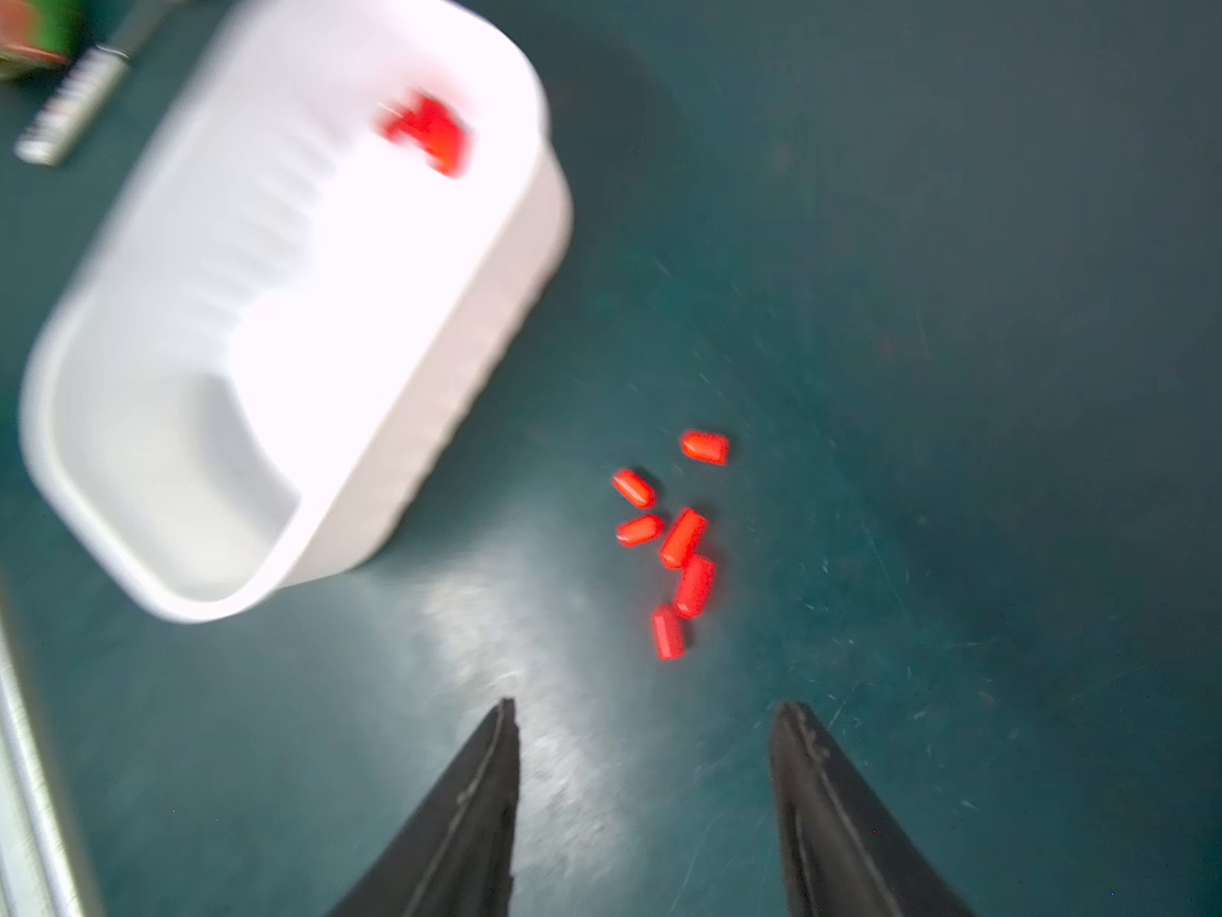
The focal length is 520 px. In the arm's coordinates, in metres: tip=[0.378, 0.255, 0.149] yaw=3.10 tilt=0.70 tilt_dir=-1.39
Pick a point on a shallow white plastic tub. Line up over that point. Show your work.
Shallow white plastic tub: pixel (281, 326)
Where the gripper would land: (689, 642)
Gap right in the picture ≈ -0.229 m
Gap up in the picture ≈ 0.152 m
Picture right, in the arm's axes = (cos(yaw), sin(yaw)) = (cos(3.10), sin(3.10)) = (-0.999, 0.042)
Picture up, in the arm's axes = (-sin(yaw), cos(yaw)) = (-0.042, -0.999)
Move = gap right * picture right + gap up * picture up = -0.229 * (-0.999, 0.042) + 0.152 * (-0.042, -0.999) = (0.222, -0.161) m
Target = tip + move = (0.378, 0.255) + (0.222, -0.161) = (0.600, 0.094) m
Distance to move = sqrt(0.222^2 + (-0.161)^2) = 0.274 m
Already lined up (within 0.02 m)? 0.274 >= 0.02, so no
